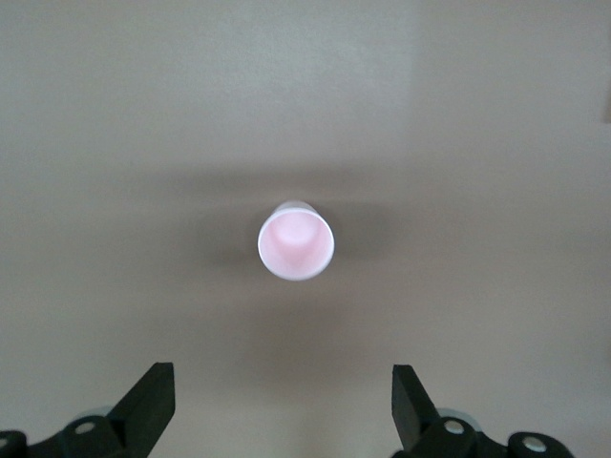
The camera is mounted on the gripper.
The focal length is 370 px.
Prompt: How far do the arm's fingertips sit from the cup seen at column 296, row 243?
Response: 29.0 cm away.

